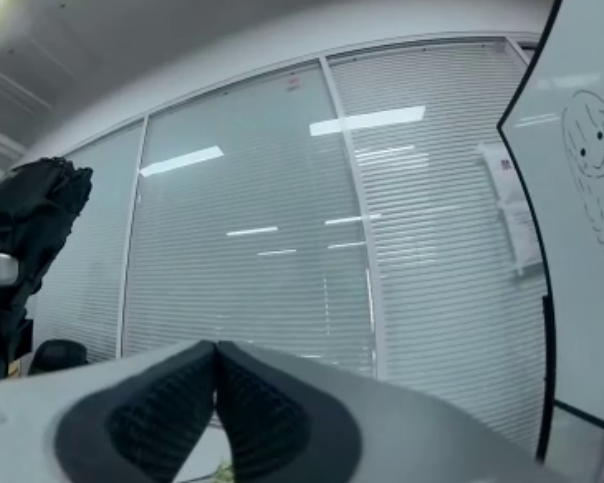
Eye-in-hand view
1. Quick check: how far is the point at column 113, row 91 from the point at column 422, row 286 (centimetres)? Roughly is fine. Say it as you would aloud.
two hundred forty centimetres
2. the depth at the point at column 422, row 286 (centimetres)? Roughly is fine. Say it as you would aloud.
eighty-eight centimetres
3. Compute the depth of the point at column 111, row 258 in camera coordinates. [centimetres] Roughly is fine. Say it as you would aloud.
one hundred five centimetres
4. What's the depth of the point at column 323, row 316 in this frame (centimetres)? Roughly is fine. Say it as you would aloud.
eighty-nine centimetres
